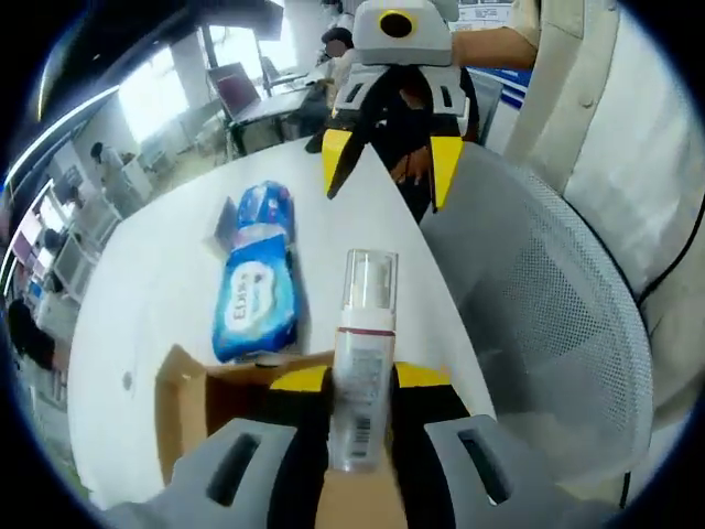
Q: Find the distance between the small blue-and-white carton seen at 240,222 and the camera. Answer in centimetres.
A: 35.0 cm
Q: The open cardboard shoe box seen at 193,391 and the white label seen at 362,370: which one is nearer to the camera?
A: The white label
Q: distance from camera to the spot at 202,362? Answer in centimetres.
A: 25.9 cm
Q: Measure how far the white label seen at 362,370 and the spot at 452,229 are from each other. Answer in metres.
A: 0.278 m
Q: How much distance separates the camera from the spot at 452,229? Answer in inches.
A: 12.6 in
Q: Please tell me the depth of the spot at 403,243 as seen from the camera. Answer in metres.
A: 0.352 m
